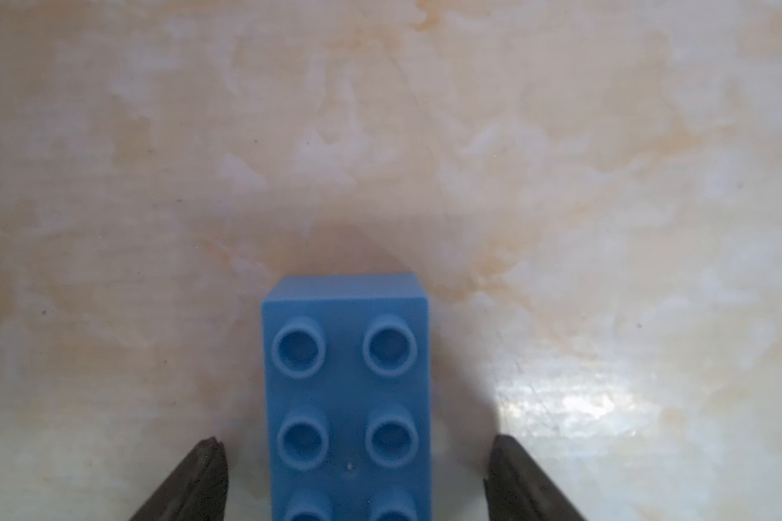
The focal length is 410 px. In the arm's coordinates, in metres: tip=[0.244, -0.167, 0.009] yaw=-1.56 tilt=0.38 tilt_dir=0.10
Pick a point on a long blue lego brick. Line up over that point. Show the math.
Long blue lego brick: at (345, 439)
Going straight down, the gripper lands at: (350, 464)
Error right in the picture: about 0.000 m
Error up in the picture: about 0.016 m
Picture right, in the arm's axes = (cos(yaw), sin(yaw)) = (cos(-1.56), sin(-1.56)) = (0.011, -1.000)
Picture up, in the arm's axes = (-sin(yaw), cos(yaw)) = (1.000, 0.011)
Move = error right * picture right + error up * picture up = 0.000 * (0.011, -1.000) + 0.016 * (1.000, 0.011) = (0.016, 0.000) m
New position = tip + move = (0.244, -0.167) + (0.016, 0.000) = (0.260, -0.167) m
Length of the move = sqrt(0.016^2 + 0.000^2) = 0.016 m
Lined up before moving (within 0.02 m)? 0.016 < 0.02, so yes
